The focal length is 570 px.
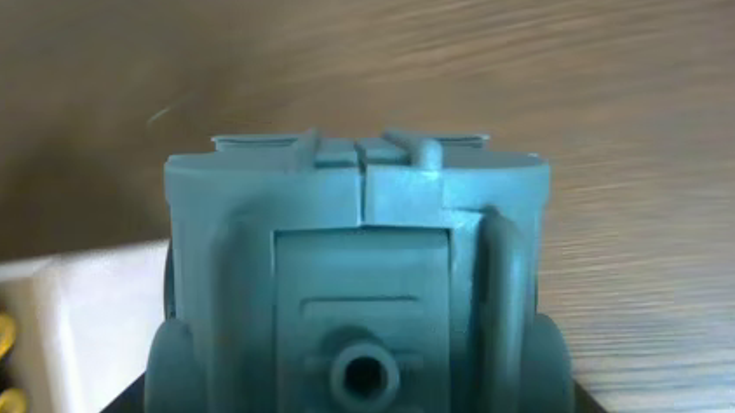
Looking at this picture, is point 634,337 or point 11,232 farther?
point 11,232

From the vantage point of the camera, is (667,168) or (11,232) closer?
(667,168)

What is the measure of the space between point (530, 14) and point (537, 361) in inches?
9.35

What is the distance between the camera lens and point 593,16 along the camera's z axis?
0.262 metres

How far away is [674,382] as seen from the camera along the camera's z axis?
0.856ft

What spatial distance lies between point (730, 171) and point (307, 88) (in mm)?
198

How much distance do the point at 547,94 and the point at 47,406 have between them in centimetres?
32.1

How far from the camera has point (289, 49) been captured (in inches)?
11.43

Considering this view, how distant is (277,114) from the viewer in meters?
0.292

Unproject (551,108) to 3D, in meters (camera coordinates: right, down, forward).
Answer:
(0.086, -0.046, 0.267)

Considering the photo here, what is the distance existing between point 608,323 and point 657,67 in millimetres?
118

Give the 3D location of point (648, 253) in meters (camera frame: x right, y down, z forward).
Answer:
(0.125, 0.021, 0.261)

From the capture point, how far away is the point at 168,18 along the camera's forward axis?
11.94 inches

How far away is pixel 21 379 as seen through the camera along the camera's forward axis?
32.1 cm

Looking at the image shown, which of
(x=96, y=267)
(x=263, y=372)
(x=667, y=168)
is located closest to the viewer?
(x=263, y=372)

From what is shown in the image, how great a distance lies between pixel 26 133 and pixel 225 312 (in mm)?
330

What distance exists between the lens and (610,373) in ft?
0.872

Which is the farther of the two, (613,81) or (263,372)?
(613,81)

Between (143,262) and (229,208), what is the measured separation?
0.904 feet

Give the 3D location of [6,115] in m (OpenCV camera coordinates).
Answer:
(-0.219, -0.055, 0.326)

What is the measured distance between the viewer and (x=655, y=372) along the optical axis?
262 millimetres

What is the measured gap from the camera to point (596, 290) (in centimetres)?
26.6

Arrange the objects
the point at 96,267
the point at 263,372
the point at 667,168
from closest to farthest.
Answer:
the point at 263,372
the point at 667,168
the point at 96,267
